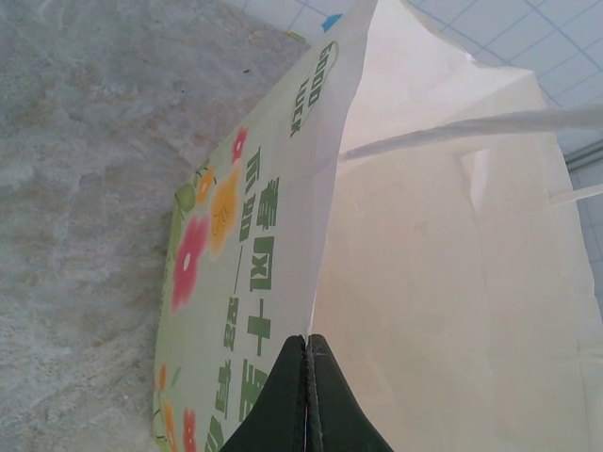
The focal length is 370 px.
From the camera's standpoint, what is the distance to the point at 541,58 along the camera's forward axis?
585 mm

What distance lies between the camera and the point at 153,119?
0.378 m

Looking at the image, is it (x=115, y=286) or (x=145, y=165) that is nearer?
(x=115, y=286)

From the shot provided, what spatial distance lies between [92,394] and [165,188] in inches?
7.36

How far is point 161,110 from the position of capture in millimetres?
385

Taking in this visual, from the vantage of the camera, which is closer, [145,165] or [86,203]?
[86,203]

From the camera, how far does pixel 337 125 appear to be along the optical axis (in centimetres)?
7.5

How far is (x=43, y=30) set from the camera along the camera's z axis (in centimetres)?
34.9

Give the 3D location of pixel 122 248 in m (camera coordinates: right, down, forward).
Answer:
(-0.157, 0.018, 0.326)

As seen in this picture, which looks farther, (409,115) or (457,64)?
(409,115)

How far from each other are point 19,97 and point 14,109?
0.043 feet

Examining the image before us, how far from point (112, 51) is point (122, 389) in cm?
32.8

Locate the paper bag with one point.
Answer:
(452,282)

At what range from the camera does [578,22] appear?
0.525 m

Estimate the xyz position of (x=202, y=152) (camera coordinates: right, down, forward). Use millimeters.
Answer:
(-105, -81, 394)

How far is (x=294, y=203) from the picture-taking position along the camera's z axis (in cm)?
8.3

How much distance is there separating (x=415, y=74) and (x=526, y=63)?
608 mm

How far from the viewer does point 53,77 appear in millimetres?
340
